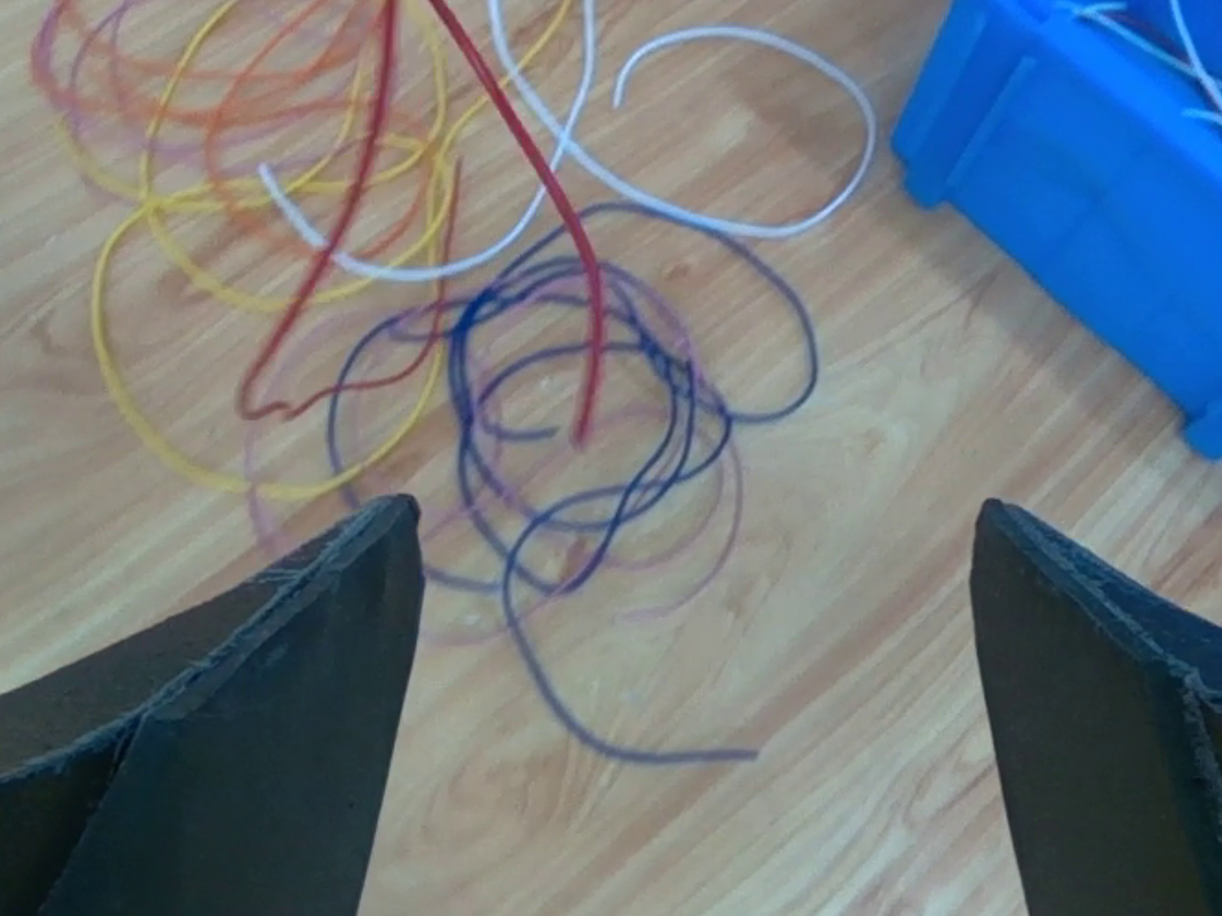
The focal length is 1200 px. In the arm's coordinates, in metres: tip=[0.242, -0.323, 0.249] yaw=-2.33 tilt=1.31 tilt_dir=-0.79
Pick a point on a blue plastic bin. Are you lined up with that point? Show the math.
Blue plastic bin: at (1167, 281)
Spot straight below the gripper: (598, 774)
Offset right in the image ≈ 0.176 m
Offset up in the image ≈ 0.152 m
Image right, in the arm's axes = (cos(yaw), sin(yaw)) = (cos(-2.33), sin(-2.33)) = (-0.688, -0.725)
Image up, in the arm's axes = (-sin(yaw), cos(yaw)) = (0.725, -0.688)
Move = offset right × image right + offset up × image up = 0.176 × (-0.688, -0.725) + 0.152 × (0.725, -0.688) = (-0.011, -0.232) m
Target = tip + move = (0.242, -0.323) + (-0.011, -0.232) = (0.231, -0.555) m
Distance to move = √((-0.011)² + (-0.232)²) = 0.232 m
Lined up (within 0.02 m)? 0.232 ≥ 0.02, so no
